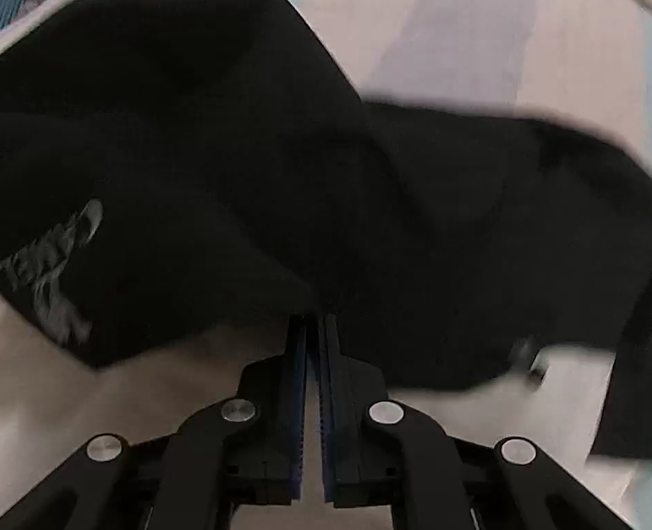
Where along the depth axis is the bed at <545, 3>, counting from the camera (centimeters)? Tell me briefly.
Estimated at 38.3 cm.

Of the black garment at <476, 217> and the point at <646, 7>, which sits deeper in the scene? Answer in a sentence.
It would be the point at <646, 7>.

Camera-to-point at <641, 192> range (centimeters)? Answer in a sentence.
I'd say 20.2 cm.

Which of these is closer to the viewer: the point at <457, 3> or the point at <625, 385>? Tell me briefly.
Closer: the point at <625, 385>

